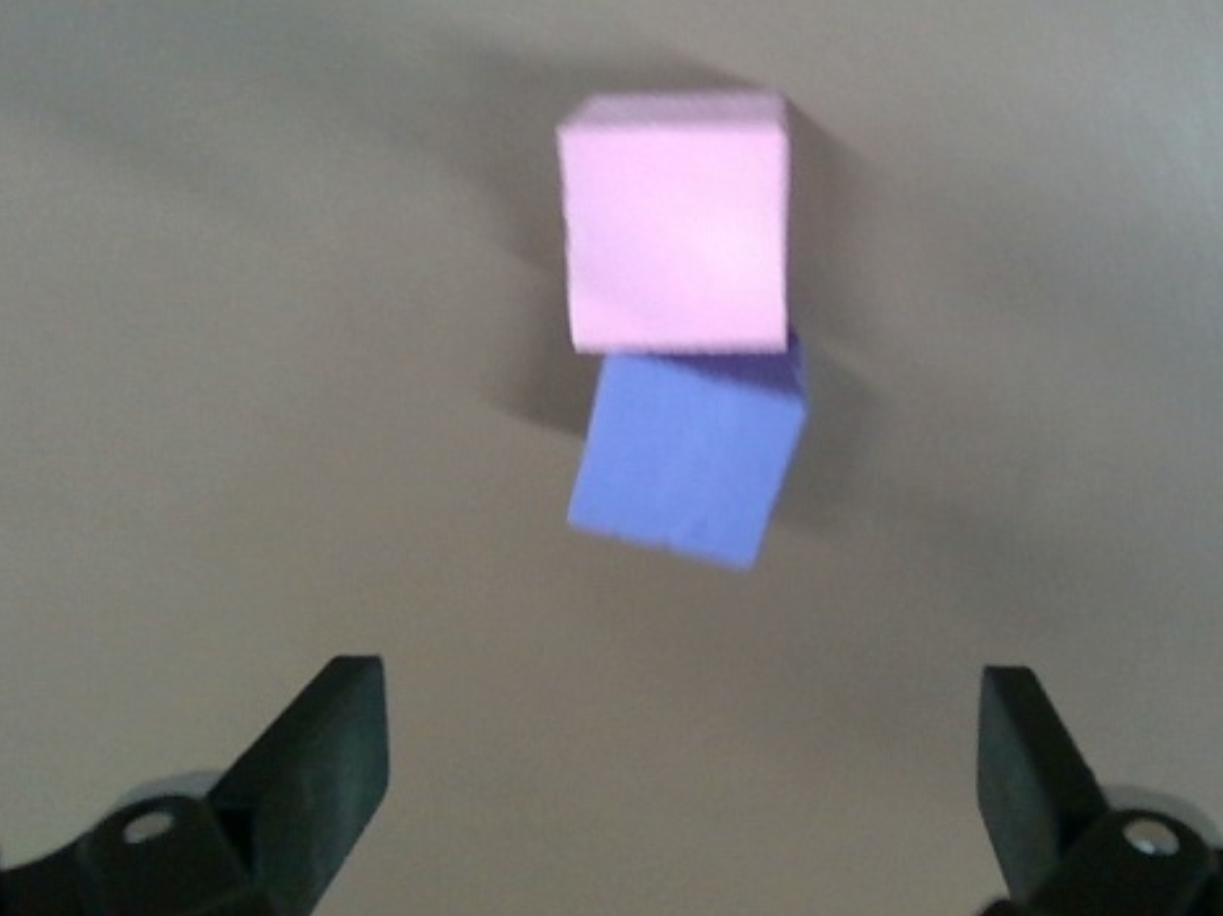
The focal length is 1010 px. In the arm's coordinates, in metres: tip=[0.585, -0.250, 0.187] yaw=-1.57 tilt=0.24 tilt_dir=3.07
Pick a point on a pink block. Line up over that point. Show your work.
Pink block: at (672, 178)
Where the gripper would land: (718, 400)
Offset right in the image ≈ -0.010 m
Offset up in the image ≈ 0.065 m
Image right, in the arm's axes = (cos(yaw), sin(yaw)) = (cos(-1.57), sin(-1.57)) = (0.001, -1.000)
Image up, in the arm's axes = (-sin(yaw), cos(yaw)) = (1.000, 0.001)
Move = offset right × image right + offset up × image up = -0.010 × (0.001, -1.000) + 0.065 × (1.000, 0.001) = (0.065, 0.010) m
New position = tip + move = (0.585, -0.250) + (0.065, 0.010) = (0.650, -0.240) m
Distance to move = √(0.065² + 0.010²) = 0.066 m
Lined up already (within 0.02 m)? 0.066 ≥ 0.02, so no
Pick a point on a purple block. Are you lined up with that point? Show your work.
Purple block: at (690, 451)
Where the gripper would land: (718, 400)
Offset right in the image ≈ -0.008 m
Offset up in the image ≈ -0.016 m
Image right, in the arm's axes = (cos(yaw), sin(yaw)) = (cos(-1.57), sin(-1.57)) = (0.001, -1.000)
Image up, in the arm's axes = (-sin(yaw), cos(yaw)) = (1.000, 0.001)
Move = offset right × image right + offset up × image up = -0.008 × (0.001, -1.000) + (-0.016) × (1.000, 0.001) = (-0.016, 0.008) m
New position = tip + move = (0.585, -0.250) + (-0.016, 0.008) = (0.569, -0.242) m
Distance to move = √((-0.016)² + 0.008²) = 0.018 m
Lined up (within 0.02 m)? 0.018 < 0.02, so yes
